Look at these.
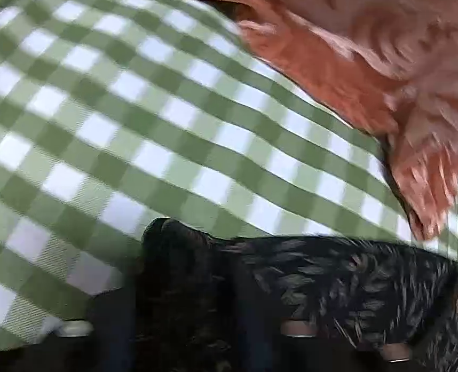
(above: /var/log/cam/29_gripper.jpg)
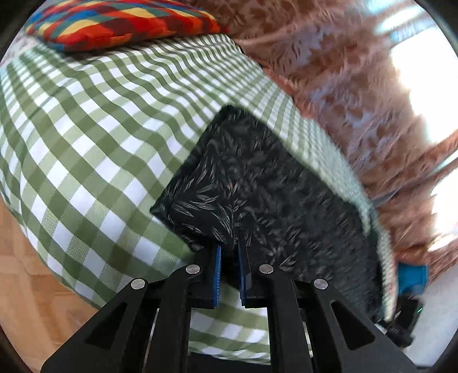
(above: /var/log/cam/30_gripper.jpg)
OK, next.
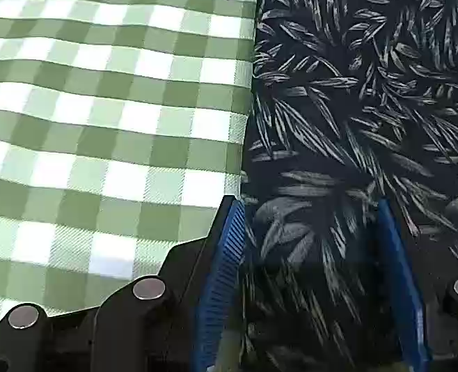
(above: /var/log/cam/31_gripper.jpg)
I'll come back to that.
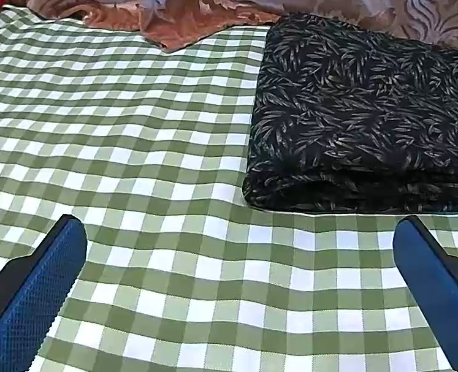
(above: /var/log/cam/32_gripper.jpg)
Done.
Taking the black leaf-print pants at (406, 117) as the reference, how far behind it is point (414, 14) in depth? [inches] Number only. 7.4
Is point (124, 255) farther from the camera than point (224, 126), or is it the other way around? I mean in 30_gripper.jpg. point (224, 126)
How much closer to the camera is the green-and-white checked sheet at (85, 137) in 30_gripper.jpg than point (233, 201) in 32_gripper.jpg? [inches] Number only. 6.4
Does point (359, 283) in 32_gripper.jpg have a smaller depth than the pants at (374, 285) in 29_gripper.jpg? no
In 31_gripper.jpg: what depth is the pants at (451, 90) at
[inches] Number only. 6.1
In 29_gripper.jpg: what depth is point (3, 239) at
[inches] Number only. 4.2
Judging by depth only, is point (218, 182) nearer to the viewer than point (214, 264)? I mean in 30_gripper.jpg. no
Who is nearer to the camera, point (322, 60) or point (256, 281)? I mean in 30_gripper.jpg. point (256, 281)
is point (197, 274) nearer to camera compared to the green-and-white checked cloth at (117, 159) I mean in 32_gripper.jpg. yes
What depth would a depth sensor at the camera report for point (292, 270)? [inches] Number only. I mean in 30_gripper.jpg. 5.8
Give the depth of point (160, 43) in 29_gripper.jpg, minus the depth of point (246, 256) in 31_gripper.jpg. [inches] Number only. 1.9
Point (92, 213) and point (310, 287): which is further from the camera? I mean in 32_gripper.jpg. point (92, 213)
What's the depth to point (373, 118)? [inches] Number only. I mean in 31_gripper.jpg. 5.5
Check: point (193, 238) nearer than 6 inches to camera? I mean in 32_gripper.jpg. no
